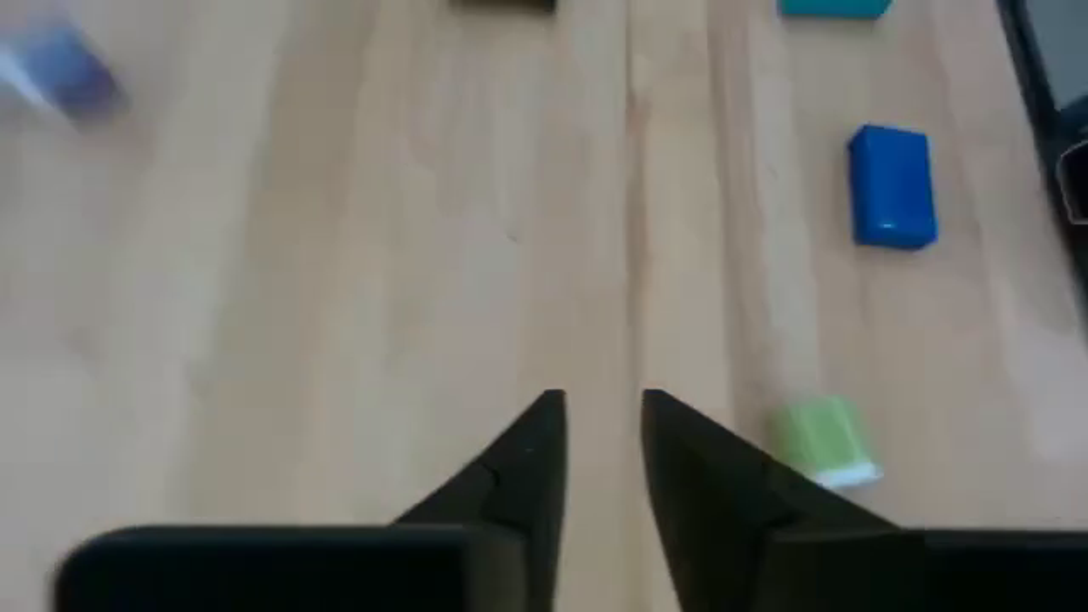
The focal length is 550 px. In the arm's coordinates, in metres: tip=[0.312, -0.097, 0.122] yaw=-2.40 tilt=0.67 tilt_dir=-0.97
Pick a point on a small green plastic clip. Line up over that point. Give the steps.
Small green plastic clip: at (825, 436)
Spot straight below the gripper: (540, 452)
Offset right in the picture ≈ 0.110 m
Offset up in the picture ≈ 0.005 m
Picture right, in the arm's axes = (cos(yaw), sin(yaw)) = (cos(-2.40), sin(-2.40)) = (-0.737, -0.675)
Picture up, in the arm's axes = (-sin(yaw), cos(yaw)) = (0.675, -0.737)
Move = offset right × picture right + offset up × picture up = 0.110 × (-0.737, -0.675) + 0.005 × (0.675, -0.737) = (-0.078, -0.078) m
Goal = tip + move = (0.312, -0.097) + (-0.078, -0.078) = (0.234, -0.175) m
Length of the move = √((-0.078)² + (-0.078)²) = 0.110 m
Lined up to begin with (within 0.02 m)? 0.110 ≥ 0.02, so no
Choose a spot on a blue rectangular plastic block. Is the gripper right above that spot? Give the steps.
Blue rectangular plastic block: at (893, 184)
Spot straight below the gripper: (540, 452)
Offset right in the picture ≈ 0.169 m
Offset up in the picture ≈ 0.125 m
Picture right, in the arm's axes = (cos(yaw), sin(yaw)) = (cos(-2.40), sin(-2.40)) = (-0.737, -0.675)
Picture up, in the arm's axes = (-sin(yaw), cos(yaw)) = (0.675, -0.737)
Move = offset right × picture right + offset up × picture up = 0.169 × (-0.737, -0.675) + 0.125 × (0.675, -0.737) = (-0.040, -0.206) m
Goal = tip + move = (0.312, -0.097) + (-0.040, -0.206) = (0.272, -0.303) m
Length of the move = √((-0.040)² + (-0.206)²) = 0.210 m
Lined up (within 0.02 m)? 0.210 ≥ 0.02, so no
